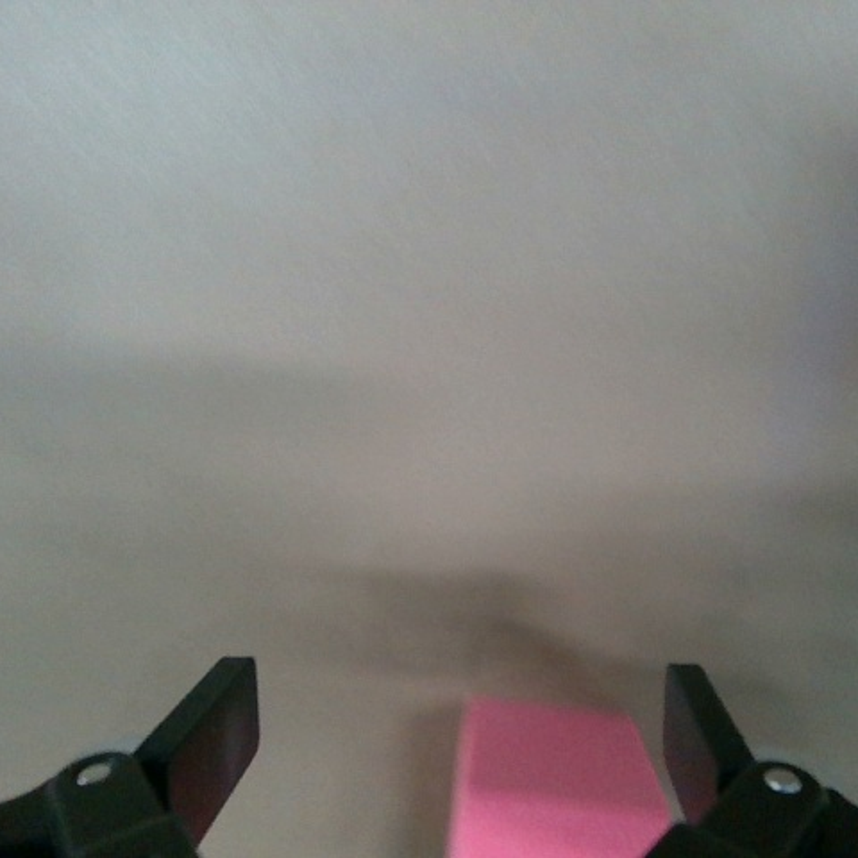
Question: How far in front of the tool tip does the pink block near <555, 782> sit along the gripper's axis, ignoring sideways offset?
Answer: 29 mm

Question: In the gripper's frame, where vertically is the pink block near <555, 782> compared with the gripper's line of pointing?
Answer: 39 mm down

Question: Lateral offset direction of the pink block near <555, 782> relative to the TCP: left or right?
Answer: right

